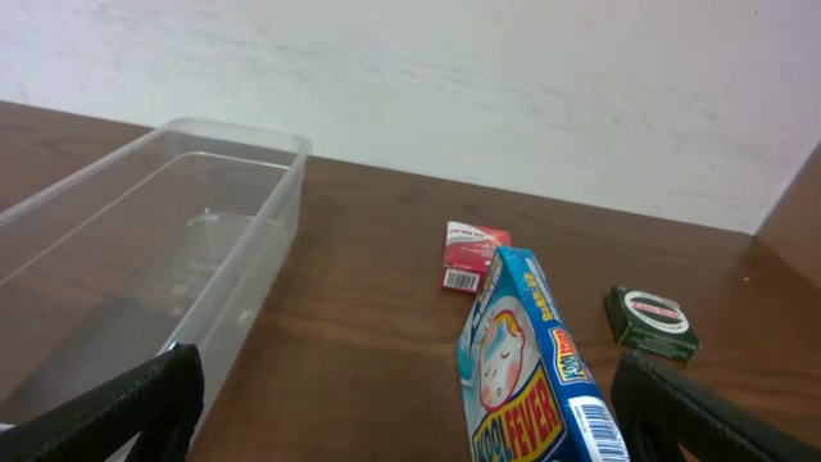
For a student exercise: find the displacement, in the gripper frame, from the fingertips to the packet near (540,419). In metres, please.
0.06 meters right, 0.09 meters down and 0.07 meters forward to get there.
need to line the fingers up with the red box near (471,241), which way, left or right?
Going by the photo, right.
would 0.5 meters of forward travel leave the gripper short of the container near (144,248)
Yes or no?
no
Tell me how much farther the gripper must advance to line up with the red box near (471,241). In metres, please.
0.30 meters along the approach axis.
How far to the left or right of where the gripper is pointing is the container near (144,248)? In metres, please.
Estimate: 0.23 meters left.
